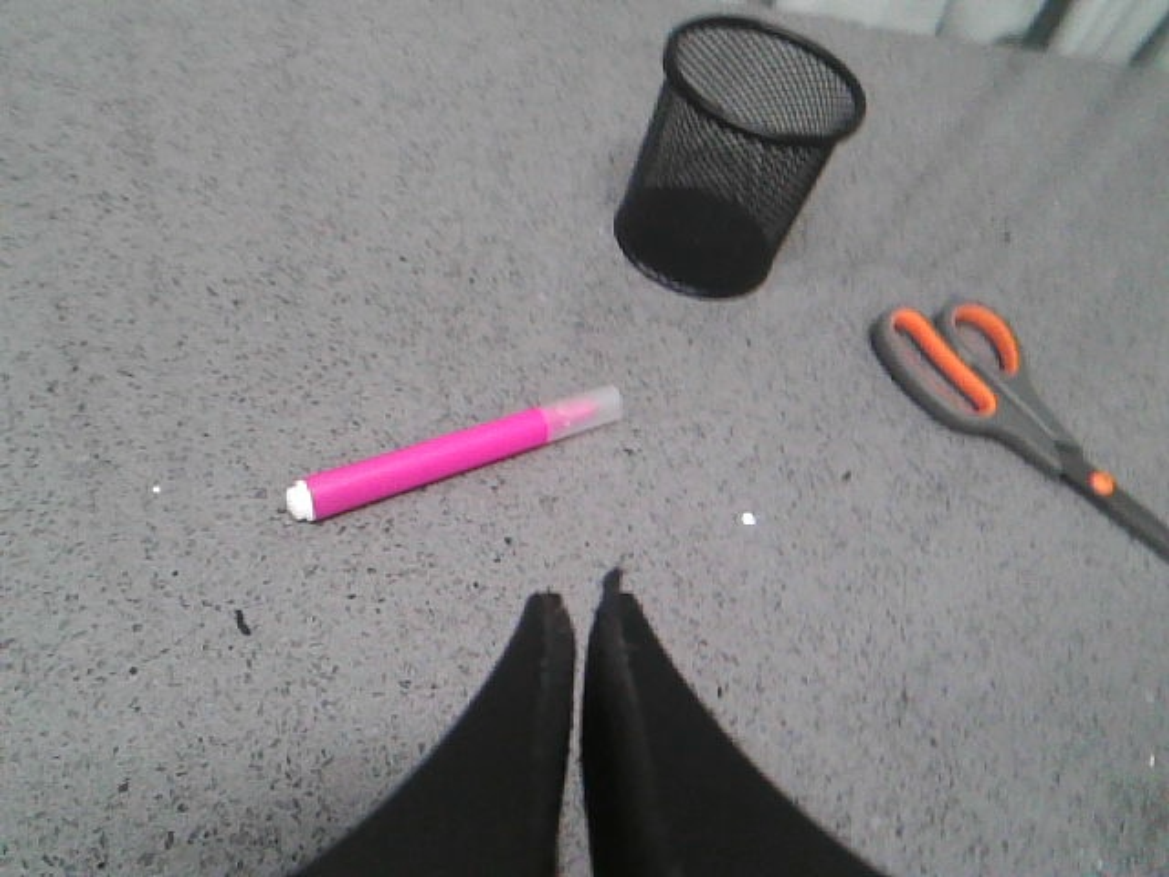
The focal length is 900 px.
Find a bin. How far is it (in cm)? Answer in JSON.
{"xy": [735, 154], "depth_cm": 36.1}
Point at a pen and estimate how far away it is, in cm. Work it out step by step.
Pixel: (453, 455)
Endpoints: (288, 506), (622, 400)
Size in the image = sqrt((622 - 288)^2 + (506 - 400)^2) = 350 px
True size ≈ 13.4 cm
Distance = focal length * true size / size in the image = 900 * 13.4 / 350 = 34.5 cm
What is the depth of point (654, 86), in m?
0.524
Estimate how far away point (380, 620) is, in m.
0.294
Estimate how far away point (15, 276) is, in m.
0.341
